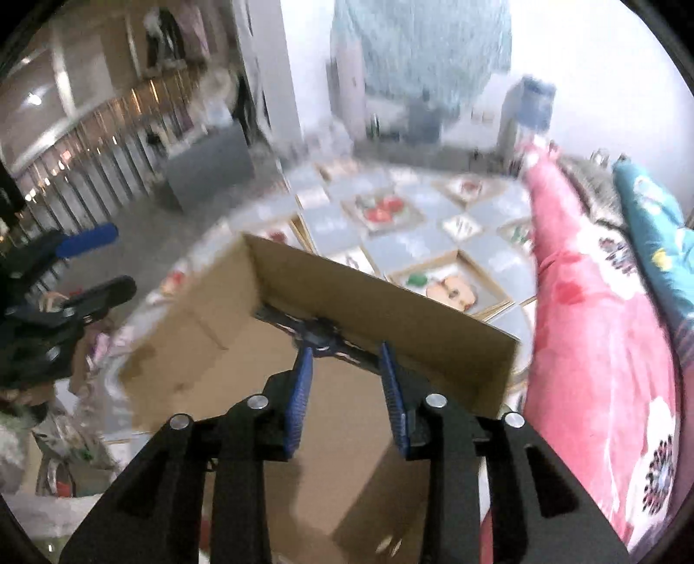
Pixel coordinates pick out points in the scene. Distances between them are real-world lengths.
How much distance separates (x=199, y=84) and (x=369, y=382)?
232.5 centimetres

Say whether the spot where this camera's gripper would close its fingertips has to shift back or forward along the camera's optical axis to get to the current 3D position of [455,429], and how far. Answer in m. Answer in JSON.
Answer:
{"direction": "back", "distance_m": 0.066}

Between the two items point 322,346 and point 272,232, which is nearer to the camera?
point 322,346

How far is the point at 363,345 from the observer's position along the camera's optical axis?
0.993ft

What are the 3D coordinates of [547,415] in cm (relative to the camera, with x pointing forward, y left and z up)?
(20.4, -22.5, -14.3)

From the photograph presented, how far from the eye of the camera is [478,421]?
6.9 cm

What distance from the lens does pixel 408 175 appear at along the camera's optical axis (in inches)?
21.77

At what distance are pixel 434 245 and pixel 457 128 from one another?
184.5 cm

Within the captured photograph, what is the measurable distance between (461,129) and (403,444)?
2195 mm

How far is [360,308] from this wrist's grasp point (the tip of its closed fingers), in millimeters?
143

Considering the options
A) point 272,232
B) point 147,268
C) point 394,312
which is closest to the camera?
point 394,312

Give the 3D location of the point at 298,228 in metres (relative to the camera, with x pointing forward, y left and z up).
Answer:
(0.462, 0.081, 0.103)

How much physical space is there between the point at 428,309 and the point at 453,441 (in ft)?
0.542

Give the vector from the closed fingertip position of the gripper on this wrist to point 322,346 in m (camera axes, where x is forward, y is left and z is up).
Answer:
(0.168, 0.025, -0.032)

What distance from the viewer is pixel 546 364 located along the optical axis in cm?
24.7

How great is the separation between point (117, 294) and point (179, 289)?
1.003 feet

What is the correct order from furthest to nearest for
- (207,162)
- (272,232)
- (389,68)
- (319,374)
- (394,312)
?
(389,68), (207,162), (272,232), (319,374), (394,312)

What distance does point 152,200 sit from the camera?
5.503ft

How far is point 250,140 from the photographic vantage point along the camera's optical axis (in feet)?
5.828

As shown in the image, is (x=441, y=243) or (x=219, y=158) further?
(x=219, y=158)

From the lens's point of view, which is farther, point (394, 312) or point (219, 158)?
point (219, 158)

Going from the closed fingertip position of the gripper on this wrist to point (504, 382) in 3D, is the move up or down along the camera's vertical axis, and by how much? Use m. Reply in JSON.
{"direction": "down", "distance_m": 0.037}

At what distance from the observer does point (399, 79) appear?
1520 millimetres

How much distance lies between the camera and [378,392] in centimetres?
27.0

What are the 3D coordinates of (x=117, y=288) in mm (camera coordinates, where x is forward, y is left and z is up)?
(123, 143, -1)

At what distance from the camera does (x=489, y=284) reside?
1.082 ft

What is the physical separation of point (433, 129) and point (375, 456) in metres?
2.071
